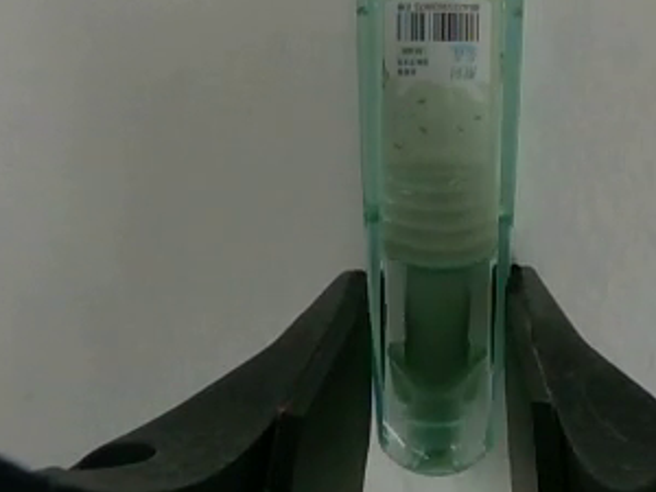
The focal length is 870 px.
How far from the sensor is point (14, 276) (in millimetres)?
186

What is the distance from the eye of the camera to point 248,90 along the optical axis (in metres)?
0.165

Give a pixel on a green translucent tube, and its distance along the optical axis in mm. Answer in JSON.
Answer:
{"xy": [440, 141], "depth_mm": 137}

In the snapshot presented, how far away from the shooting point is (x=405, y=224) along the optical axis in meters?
0.142

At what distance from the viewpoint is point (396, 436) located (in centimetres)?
15.2

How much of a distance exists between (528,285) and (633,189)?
0.100ft

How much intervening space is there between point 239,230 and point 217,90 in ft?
0.088

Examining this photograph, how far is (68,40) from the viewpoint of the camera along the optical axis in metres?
0.175

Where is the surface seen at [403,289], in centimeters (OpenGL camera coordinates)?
(1.3, -0.7, -14.6)

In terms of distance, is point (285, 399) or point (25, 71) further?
point (25, 71)

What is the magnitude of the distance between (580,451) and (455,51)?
0.079 metres

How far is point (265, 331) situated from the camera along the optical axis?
170mm

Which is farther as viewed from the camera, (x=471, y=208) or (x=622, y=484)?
(x=471, y=208)

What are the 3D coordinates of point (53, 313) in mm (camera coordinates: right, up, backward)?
(-54, -13, -184)

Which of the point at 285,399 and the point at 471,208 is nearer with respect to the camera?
the point at 285,399

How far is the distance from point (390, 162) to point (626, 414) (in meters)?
0.069

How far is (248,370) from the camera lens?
0.103 meters

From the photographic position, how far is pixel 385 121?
13.9cm
